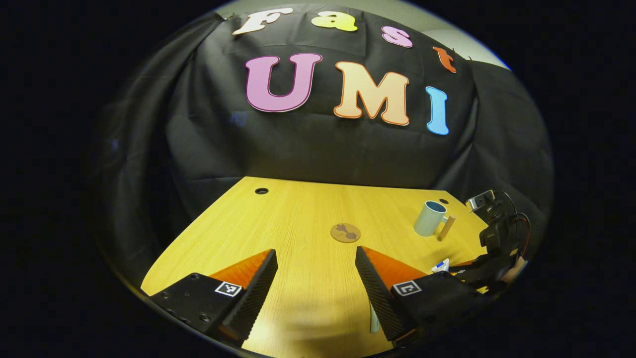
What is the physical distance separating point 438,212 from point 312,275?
34.7cm

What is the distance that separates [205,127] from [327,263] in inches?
27.34

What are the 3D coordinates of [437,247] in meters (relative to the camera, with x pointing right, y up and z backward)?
(0.324, -0.200, -0.299)

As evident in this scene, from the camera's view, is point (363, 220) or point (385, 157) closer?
point (363, 220)

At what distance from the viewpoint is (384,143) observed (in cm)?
59.7

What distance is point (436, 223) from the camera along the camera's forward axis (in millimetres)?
326

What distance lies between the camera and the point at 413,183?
0.671m

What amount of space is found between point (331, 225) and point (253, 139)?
0.468 meters

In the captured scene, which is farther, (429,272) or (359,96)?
(359,96)

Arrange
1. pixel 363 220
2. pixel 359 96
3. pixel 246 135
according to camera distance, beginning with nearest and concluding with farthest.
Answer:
pixel 363 220
pixel 359 96
pixel 246 135

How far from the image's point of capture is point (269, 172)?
0.655 metres

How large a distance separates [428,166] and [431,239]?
0.448 meters

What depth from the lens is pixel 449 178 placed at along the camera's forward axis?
2.074 ft

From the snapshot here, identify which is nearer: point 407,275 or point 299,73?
point 407,275

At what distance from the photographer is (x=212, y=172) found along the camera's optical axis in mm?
576

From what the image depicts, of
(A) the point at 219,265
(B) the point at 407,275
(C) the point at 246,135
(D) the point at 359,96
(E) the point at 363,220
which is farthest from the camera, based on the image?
(C) the point at 246,135

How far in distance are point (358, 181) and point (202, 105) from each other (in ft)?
2.576

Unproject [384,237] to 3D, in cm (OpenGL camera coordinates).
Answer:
(17.4, -16.2, -36.2)

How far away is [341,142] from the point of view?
598 millimetres

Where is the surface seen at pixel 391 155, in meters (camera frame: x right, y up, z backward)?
(0.317, 0.127, -0.617)

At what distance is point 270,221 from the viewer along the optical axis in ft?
1.309

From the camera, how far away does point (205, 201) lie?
59.7cm

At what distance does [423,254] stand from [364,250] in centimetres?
29.8
